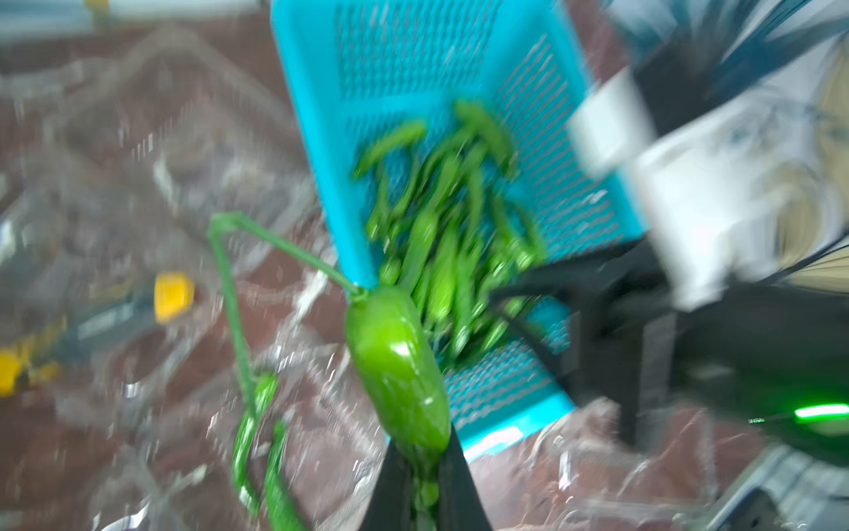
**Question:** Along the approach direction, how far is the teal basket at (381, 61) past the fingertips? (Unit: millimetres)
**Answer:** About 291mm along the axis.

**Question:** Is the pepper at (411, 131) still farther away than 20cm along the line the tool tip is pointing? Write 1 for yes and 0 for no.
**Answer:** 1

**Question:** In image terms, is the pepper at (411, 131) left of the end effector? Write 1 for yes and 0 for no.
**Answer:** 1

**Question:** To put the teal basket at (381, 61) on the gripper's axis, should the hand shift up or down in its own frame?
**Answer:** You'd move up.

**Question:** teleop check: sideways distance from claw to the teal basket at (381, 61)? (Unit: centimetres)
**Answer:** That's 4.2cm to the left.

